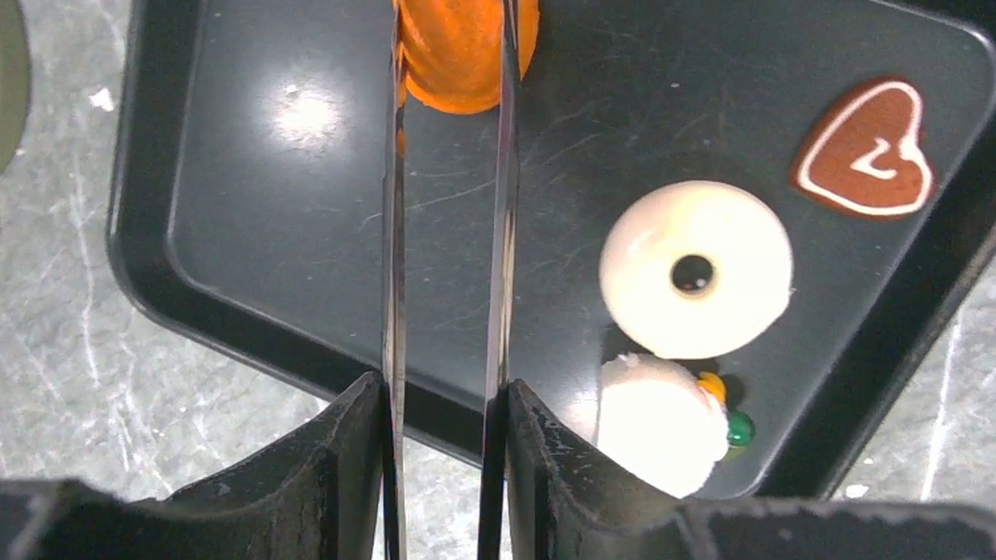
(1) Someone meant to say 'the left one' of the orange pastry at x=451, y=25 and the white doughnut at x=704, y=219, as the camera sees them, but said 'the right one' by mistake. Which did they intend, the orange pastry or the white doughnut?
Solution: The orange pastry.
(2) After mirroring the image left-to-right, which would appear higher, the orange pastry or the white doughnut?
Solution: The orange pastry.
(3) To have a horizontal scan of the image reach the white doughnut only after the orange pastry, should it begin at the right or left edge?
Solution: Left.
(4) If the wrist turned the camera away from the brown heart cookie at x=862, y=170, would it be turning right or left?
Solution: Left.
